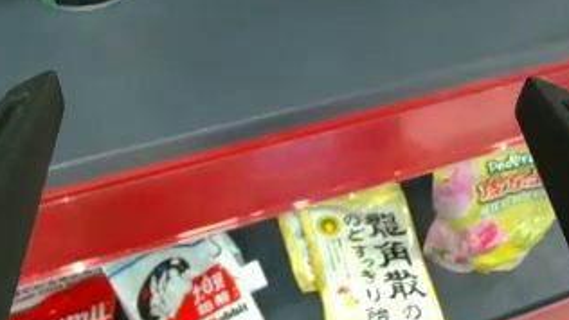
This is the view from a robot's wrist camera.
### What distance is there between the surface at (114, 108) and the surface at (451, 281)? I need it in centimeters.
Taking depth into account, the surface at (114, 108) and the surface at (451, 281) are 51.7 cm apart.

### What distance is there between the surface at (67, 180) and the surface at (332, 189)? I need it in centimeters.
Taking depth into account, the surface at (67, 180) and the surface at (332, 189) are 12.2 cm apart.

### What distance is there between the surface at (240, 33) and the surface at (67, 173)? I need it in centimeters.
Taking depth into account, the surface at (240, 33) and the surface at (67, 173) are 11.8 cm apart.

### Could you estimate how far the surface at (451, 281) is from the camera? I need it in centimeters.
Seen from the camera, the surface at (451, 281) lies at a depth of 68.7 cm.

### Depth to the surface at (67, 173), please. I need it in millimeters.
Along the camera's viewing axis, the surface at (67, 173) is 249 mm out.

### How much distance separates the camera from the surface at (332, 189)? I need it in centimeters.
The surface at (332, 189) has a depth from the camera of 28.7 cm.

